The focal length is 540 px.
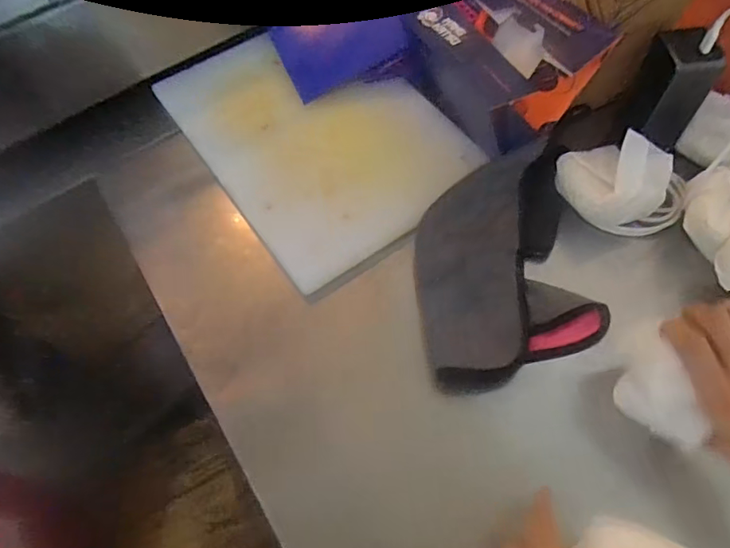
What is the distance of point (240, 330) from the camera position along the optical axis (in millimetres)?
510

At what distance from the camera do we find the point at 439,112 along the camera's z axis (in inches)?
24.29

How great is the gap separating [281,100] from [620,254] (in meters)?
0.410

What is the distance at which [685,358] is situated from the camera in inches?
14.45

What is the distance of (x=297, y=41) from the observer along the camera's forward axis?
0.626 meters

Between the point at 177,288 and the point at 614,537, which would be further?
the point at 177,288

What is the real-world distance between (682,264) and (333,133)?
0.389 metres

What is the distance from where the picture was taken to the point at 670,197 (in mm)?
556

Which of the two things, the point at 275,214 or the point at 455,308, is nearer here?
the point at 455,308

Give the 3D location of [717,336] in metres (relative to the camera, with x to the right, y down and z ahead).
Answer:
(0.235, 0.042, 0.359)

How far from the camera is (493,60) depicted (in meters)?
0.526

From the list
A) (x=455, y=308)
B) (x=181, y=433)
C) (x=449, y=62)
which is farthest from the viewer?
(x=181, y=433)

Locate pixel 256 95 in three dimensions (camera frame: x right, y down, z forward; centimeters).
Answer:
(-12.5, -20.7, 62.4)

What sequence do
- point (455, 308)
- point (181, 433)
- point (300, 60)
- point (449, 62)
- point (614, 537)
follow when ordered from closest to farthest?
point (614, 537) < point (455, 308) < point (449, 62) < point (300, 60) < point (181, 433)

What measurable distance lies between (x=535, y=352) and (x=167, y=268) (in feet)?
1.165

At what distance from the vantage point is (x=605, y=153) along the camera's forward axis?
537 millimetres

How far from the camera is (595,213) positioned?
1.686ft

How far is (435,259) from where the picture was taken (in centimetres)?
50.7

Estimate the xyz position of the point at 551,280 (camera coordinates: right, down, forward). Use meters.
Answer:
(0.199, 0.007, 0.576)

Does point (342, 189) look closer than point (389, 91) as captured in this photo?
Yes

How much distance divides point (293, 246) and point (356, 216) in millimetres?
74

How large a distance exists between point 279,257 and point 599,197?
0.311m

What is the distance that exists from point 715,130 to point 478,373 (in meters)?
0.359
